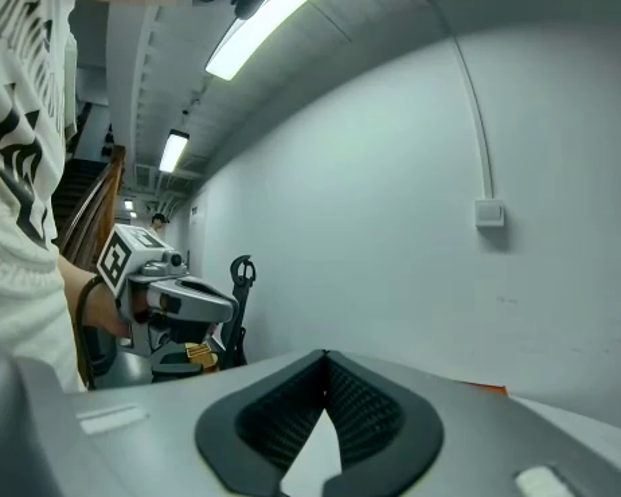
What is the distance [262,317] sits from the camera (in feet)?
4.803

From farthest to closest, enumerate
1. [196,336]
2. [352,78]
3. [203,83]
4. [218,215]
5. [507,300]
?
[218,215], [203,83], [352,78], [507,300], [196,336]

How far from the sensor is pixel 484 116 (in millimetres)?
506

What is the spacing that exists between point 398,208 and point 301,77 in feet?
4.574

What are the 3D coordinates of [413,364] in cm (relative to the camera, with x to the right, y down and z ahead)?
(39.5, 45.5, 66.6)

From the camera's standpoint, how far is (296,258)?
1.211m

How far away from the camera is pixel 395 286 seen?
753 millimetres

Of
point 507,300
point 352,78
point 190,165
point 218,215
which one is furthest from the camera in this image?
point 190,165

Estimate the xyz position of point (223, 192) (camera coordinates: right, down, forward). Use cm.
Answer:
(-101.6, -65.1, 226.2)

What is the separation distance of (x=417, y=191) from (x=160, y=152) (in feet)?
11.911

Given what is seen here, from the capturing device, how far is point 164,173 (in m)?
2.968

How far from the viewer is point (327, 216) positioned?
3.432 feet

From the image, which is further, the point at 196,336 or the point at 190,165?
the point at 190,165

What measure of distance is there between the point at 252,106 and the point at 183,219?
3097 mm

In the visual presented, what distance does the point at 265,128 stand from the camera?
1.654 meters

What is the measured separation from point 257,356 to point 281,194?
1.285 metres

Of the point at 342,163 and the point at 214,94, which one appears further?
the point at 214,94

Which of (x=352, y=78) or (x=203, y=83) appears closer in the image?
(x=352, y=78)

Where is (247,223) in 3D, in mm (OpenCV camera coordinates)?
(-541, -215, 1726)

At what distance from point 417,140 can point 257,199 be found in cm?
126.6

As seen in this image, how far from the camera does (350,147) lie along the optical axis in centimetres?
95.8

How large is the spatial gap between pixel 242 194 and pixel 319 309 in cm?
135.0

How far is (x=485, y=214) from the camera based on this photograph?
1.622 ft
